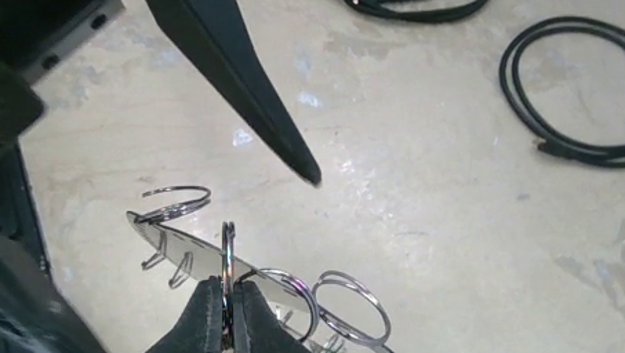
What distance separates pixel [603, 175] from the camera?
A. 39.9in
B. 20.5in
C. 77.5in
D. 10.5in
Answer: B.
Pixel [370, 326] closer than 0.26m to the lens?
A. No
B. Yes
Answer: A.
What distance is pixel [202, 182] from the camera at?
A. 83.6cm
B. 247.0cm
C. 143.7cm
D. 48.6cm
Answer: D.
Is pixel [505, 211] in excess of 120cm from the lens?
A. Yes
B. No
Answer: B.
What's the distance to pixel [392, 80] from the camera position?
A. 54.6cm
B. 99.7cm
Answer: A.
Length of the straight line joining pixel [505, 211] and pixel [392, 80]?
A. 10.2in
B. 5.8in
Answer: B.
